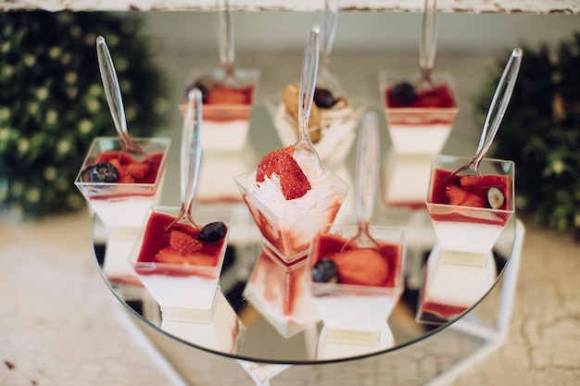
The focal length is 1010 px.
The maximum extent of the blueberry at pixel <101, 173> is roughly 0.8 inches.
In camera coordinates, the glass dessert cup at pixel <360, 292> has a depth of 19.7 inches.
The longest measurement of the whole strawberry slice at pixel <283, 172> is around 1.2 inches.
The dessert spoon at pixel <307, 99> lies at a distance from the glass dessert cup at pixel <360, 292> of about 5.0 inches.
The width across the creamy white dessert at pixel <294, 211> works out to 2.1 inches.
